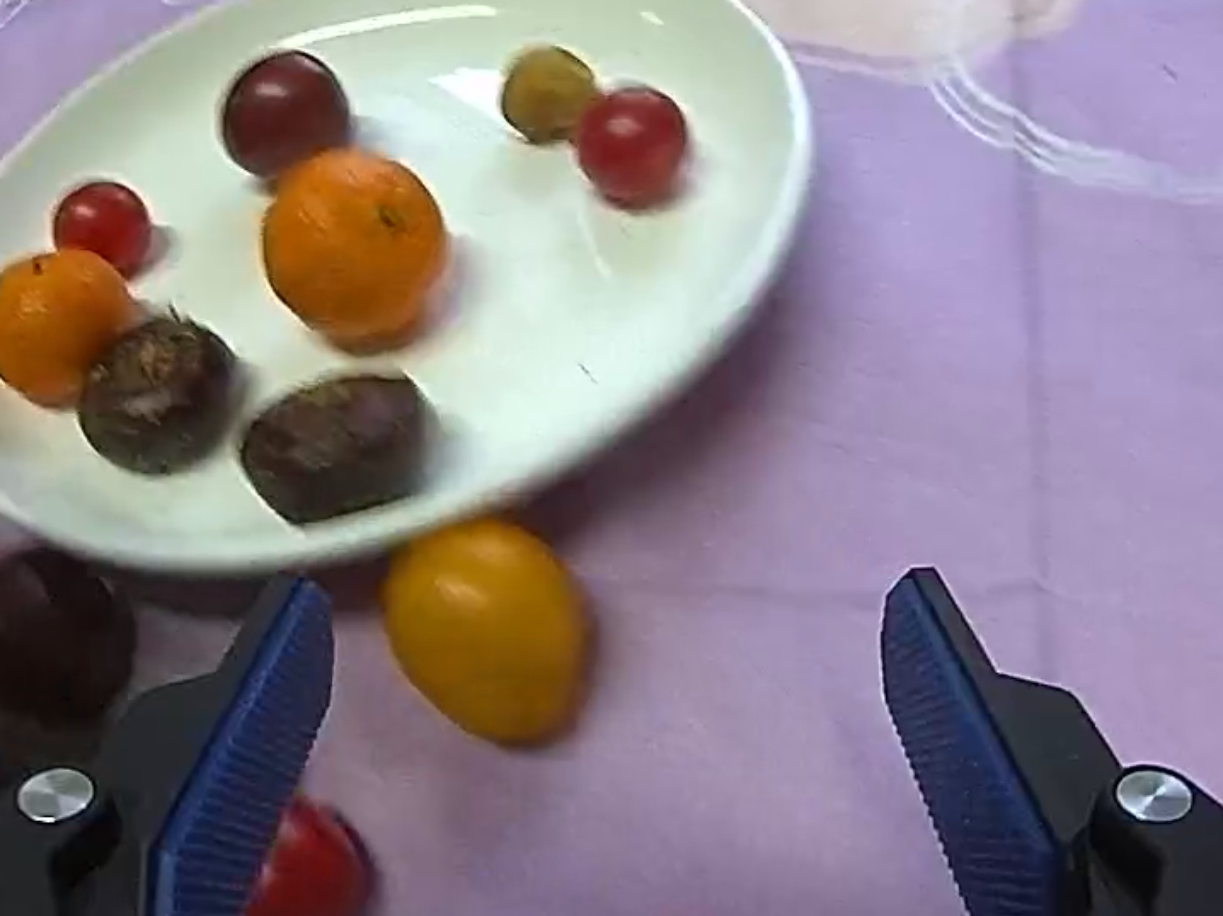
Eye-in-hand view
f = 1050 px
Would a ruler show the small red tomato seen at (627, 140) as wider than 60mm? Return a boolean. -> False
Distance of the small red tomato seen at (627, 140) from the lens? I need it in mm. Leave out the unit. -> 269
Depth estimate for the small yellow fruit seen at (477, 601), please. I need it in mm. Leave out the unit. -> 178
Quick one: depth of the white oval plate? I need it in mm. Leave out the unit. -> 261
